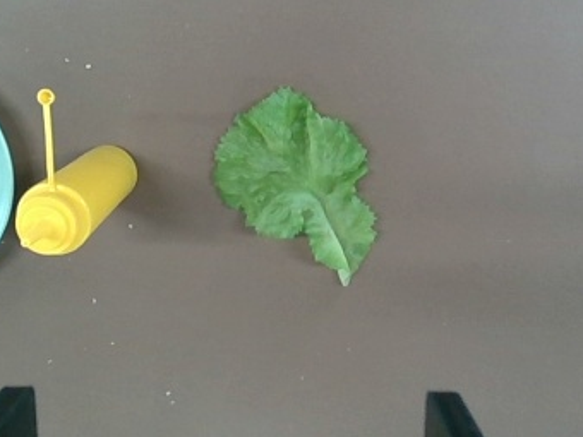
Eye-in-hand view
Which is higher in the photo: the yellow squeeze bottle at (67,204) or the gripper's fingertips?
the yellow squeeze bottle at (67,204)
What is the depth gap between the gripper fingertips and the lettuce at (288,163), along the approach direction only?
about 0.382 metres
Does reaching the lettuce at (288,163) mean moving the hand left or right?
right
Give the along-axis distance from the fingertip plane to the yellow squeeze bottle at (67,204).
about 0.250 metres
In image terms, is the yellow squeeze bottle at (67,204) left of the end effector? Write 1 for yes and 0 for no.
1
